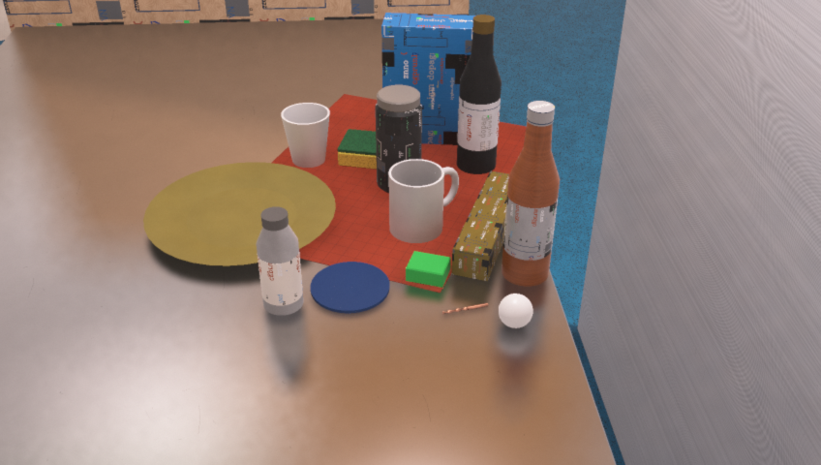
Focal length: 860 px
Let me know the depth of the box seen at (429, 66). approximately 128.9 cm
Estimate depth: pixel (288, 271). approximately 98.6 cm
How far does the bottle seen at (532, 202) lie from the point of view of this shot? approximately 99.6 cm
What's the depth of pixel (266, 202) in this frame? approximately 121.2 cm
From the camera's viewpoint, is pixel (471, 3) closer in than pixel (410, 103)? no
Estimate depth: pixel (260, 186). approximately 124.7 cm
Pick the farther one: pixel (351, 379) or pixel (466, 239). pixel (466, 239)
